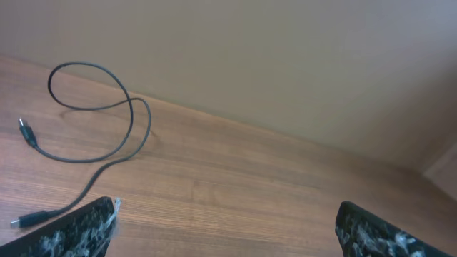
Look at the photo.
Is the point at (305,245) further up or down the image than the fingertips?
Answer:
Down
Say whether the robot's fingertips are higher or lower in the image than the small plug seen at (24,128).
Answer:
Lower
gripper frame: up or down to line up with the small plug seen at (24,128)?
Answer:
down
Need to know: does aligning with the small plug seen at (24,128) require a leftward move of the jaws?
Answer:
Yes
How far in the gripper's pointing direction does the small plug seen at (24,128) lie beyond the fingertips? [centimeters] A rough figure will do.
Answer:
23
